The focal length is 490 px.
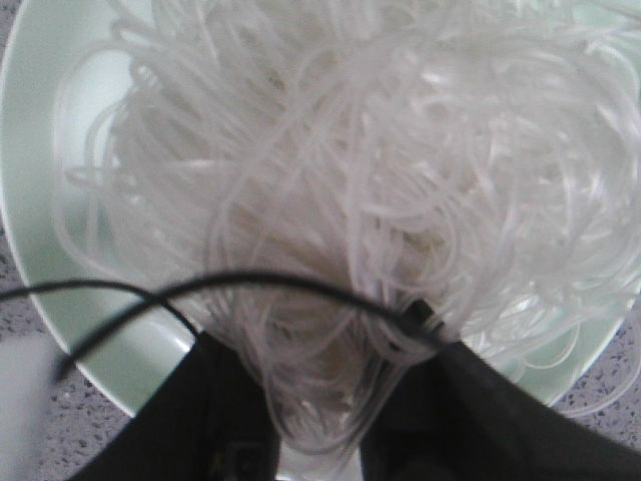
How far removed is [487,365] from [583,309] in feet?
0.264

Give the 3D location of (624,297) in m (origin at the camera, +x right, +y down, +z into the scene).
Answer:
(0.089, 0.023, 0.145)

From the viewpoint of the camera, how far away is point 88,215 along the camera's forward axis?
0.139 meters

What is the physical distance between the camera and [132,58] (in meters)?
0.132

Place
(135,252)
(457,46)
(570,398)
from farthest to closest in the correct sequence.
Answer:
(570,398) → (135,252) → (457,46)

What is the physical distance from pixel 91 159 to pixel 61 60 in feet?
0.091

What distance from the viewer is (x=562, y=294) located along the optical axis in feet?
0.457

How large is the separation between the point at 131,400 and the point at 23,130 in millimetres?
81

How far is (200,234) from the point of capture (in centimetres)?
11.4

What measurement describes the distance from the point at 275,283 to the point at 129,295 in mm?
70

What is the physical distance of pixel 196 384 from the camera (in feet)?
0.253

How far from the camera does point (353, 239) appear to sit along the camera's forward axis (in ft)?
0.328

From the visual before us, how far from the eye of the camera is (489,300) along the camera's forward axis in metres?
0.124

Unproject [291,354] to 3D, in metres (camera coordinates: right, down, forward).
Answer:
(-0.005, 0.025, 0.089)

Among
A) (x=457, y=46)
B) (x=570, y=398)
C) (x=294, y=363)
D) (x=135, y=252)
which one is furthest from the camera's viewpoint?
(x=570, y=398)

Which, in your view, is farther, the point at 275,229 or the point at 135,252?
the point at 135,252

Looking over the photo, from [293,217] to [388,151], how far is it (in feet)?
0.079

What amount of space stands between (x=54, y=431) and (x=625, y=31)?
0.208m

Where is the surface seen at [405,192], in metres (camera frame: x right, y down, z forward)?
(0.018, -0.005, 0.103)

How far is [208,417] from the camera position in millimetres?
73

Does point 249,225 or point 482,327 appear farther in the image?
point 482,327

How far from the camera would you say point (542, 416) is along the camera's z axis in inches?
2.70

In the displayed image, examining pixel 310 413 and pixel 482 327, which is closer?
pixel 310 413
